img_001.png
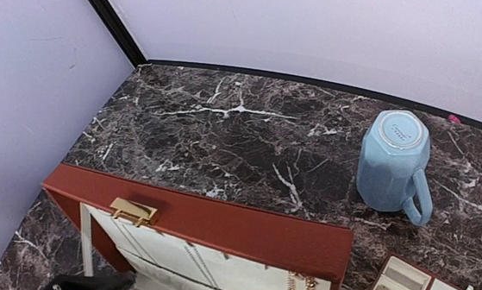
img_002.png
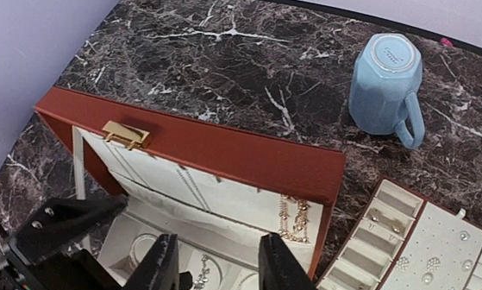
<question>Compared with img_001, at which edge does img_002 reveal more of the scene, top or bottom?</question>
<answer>bottom</answer>
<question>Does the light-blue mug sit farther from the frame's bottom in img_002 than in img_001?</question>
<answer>yes</answer>
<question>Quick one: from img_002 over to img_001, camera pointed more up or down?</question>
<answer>up</answer>
